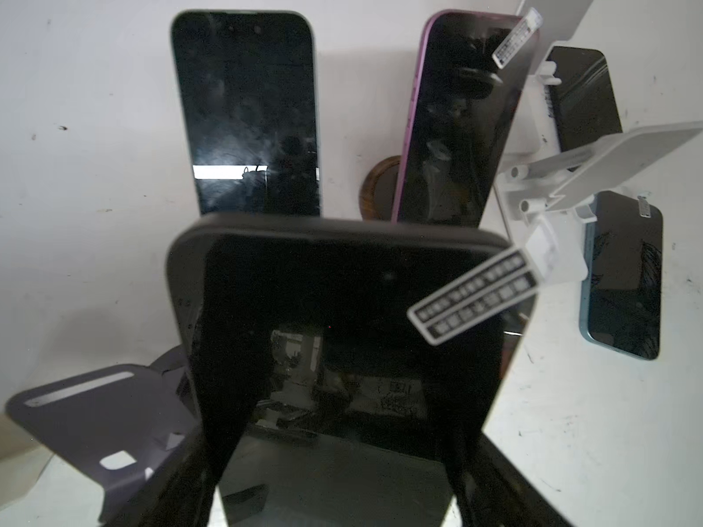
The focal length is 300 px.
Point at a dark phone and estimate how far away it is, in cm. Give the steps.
Position in the image: (244, 55)
Edges: (184, 116), (315, 110)
Size in pixels = √((315 − 184)² + (116 − 110)²) = 131 px
Real size ≈ 6.9 cm
Distance from the camera = focal length × real size / size in pixels = 300 × 6.9 / 131 = 15.8 cm
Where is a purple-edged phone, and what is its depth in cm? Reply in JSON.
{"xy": [464, 99], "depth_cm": 18.3}
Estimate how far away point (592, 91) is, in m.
0.333
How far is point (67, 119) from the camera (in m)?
0.266
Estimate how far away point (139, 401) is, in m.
0.136
